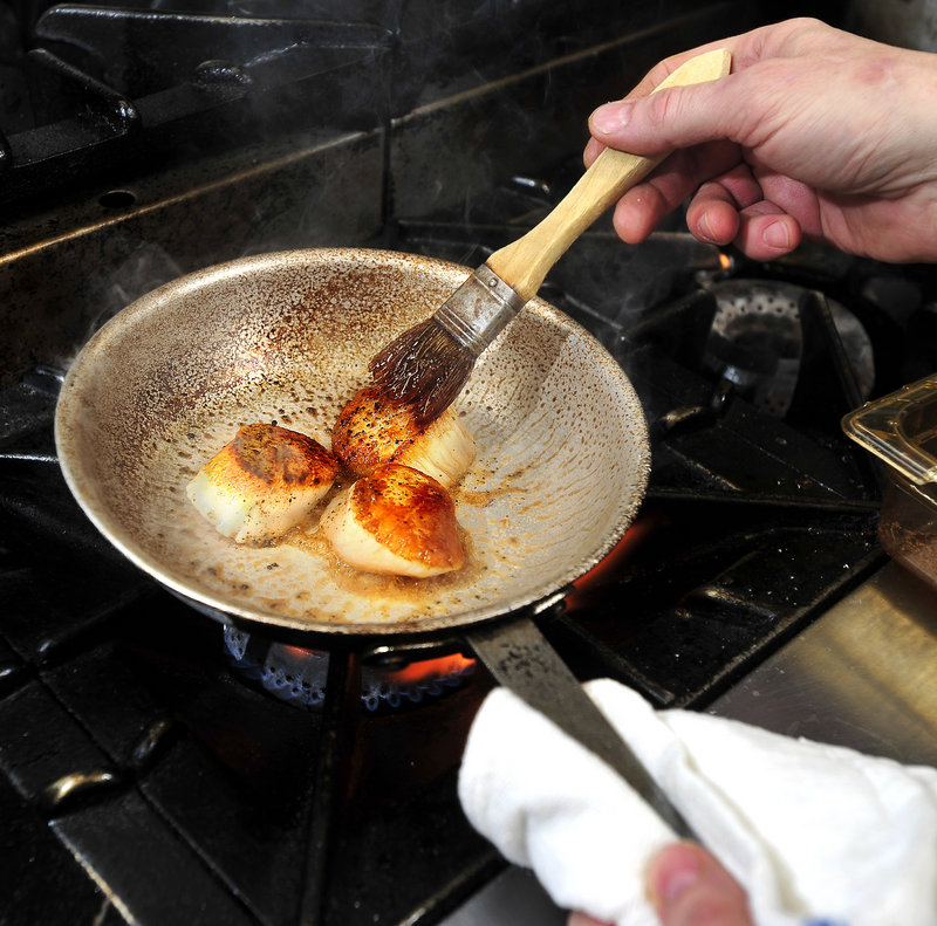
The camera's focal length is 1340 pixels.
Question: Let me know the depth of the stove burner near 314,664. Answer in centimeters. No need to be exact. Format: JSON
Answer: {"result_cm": 52}

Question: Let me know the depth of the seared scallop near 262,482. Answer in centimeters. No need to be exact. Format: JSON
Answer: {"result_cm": 51}

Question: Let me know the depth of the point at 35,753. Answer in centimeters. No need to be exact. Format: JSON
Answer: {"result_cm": 46}

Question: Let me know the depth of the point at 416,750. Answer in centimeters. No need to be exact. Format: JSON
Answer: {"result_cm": 49}

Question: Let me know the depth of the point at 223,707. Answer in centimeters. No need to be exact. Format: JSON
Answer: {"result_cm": 49}

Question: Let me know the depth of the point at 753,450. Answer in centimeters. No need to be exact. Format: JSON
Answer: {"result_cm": 61}

